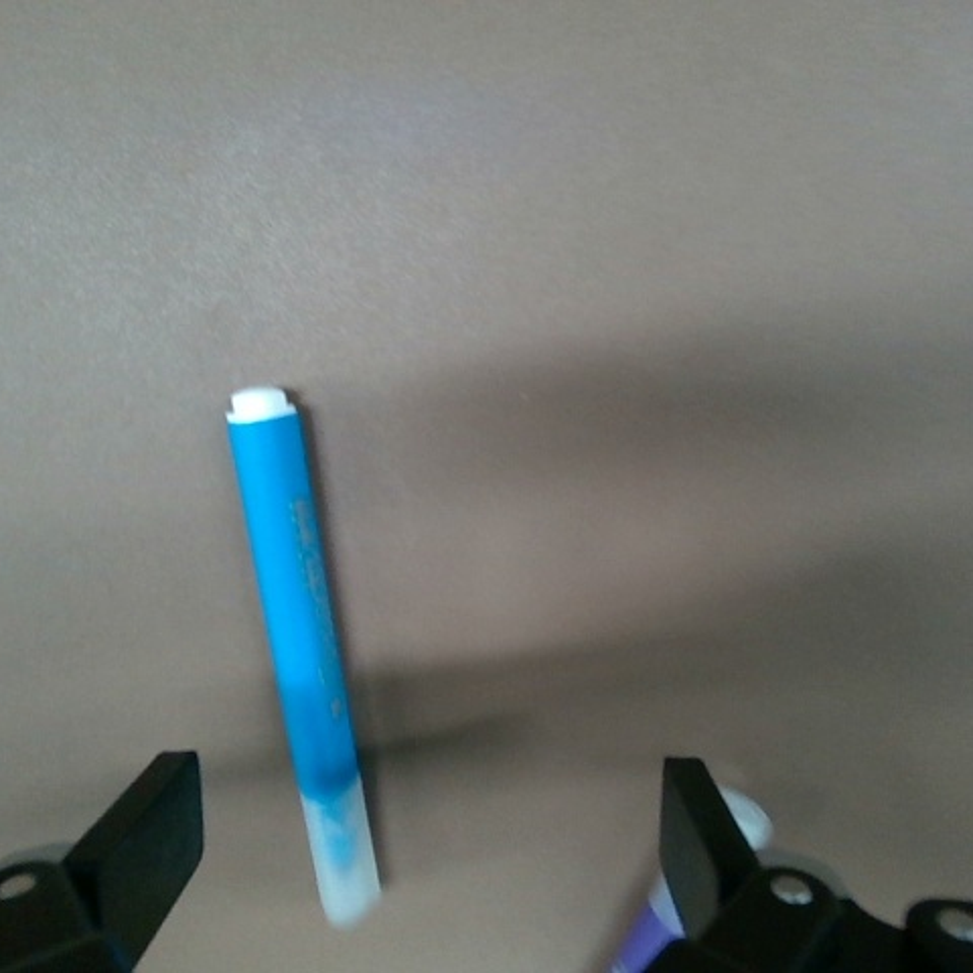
**How far sideways must you move the gripper to be aligned with the marker, in meters?**
0.034 meters to the left

**What's the range from the camera to the marker, in meters?**
0.184 meters

